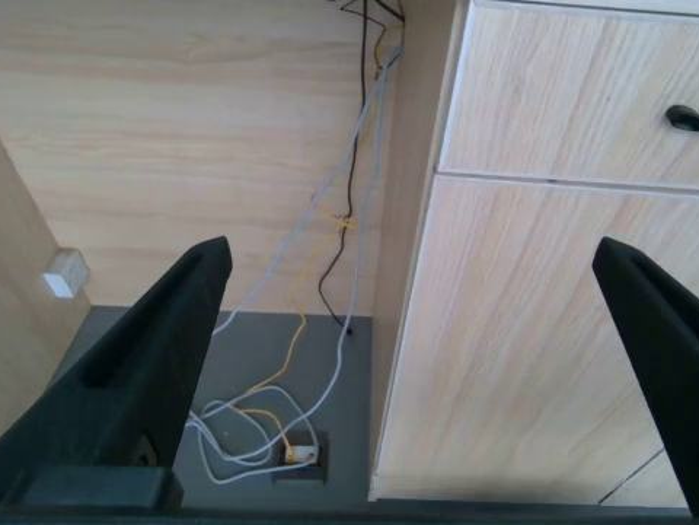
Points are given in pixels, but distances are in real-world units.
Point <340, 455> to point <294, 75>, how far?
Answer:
approximately 787 mm
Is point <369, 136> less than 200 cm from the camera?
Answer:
yes
